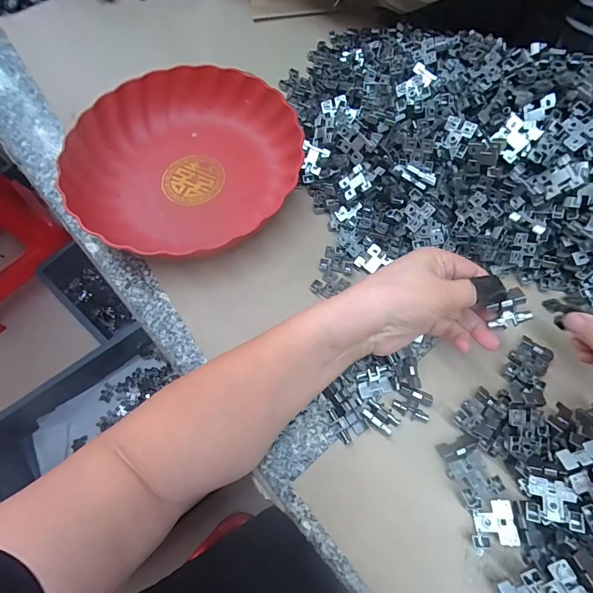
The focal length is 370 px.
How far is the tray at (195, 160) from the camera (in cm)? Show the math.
Edge pixels: (57, 160), (303, 160)
True size: about 26.4 cm
Size in pixels = 303 - 57 = 246 px
Depth = focal length * true size / size in pixels = 370 * 26.4 / 246 = 39.7 cm
